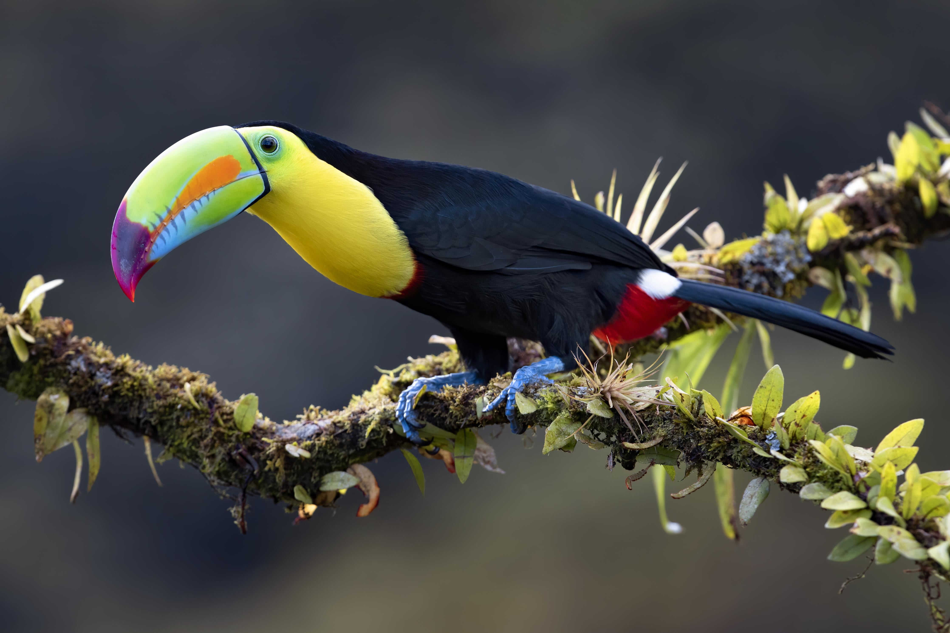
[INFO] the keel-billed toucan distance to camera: 69.2cm.
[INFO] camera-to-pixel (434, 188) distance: 71.2cm.
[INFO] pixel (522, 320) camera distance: 71.1cm.
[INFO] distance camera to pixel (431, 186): 71.2cm.
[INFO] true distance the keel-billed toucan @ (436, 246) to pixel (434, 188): 4.2cm.
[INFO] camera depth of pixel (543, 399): 65.1cm.
